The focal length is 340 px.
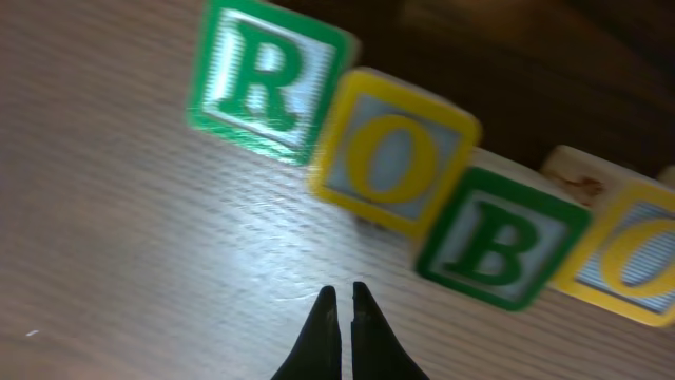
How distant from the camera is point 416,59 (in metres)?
0.095

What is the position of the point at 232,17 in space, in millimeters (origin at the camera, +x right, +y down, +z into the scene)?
(-21, -35, 69)

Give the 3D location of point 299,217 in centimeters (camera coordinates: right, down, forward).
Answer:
(-1.2, 1.0, 11.6)

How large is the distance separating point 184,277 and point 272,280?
3.5cm

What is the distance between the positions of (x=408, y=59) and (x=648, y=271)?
7.6 centimetres

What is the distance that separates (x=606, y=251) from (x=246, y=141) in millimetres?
84

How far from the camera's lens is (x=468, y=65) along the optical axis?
0.094 meters

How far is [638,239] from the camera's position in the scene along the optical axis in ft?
0.242

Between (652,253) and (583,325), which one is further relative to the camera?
(583,325)

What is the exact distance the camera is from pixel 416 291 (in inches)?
4.73

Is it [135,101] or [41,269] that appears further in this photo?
[41,269]

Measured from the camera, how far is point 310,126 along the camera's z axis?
7.4cm

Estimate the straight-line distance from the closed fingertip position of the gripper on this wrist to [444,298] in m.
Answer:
0.046

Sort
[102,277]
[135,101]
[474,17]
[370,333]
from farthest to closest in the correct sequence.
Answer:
1. [102,277]
2. [135,101]
3. [474,17]
4. [370,333]

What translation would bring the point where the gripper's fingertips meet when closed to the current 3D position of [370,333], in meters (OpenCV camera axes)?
(0.007, -0.007, -0.028)

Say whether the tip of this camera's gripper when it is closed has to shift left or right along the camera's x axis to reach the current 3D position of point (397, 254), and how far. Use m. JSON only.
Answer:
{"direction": "right", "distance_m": 0.022}

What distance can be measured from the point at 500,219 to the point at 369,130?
35mm

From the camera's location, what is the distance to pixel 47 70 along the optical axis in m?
0.110

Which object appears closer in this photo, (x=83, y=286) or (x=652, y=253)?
(x=652, y=253)

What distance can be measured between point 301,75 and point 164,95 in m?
0.060

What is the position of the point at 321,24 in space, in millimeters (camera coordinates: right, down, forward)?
(-3, -32, 67)

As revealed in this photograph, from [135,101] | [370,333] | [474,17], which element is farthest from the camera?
[135,101]

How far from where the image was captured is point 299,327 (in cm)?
13.2

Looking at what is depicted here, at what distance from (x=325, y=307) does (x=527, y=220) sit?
0.162 feet

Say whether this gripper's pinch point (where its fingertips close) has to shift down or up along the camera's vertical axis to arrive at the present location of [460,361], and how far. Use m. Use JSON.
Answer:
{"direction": "down", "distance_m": 0.030}

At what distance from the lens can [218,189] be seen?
116 millimetres

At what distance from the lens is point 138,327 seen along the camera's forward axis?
0.470 ft
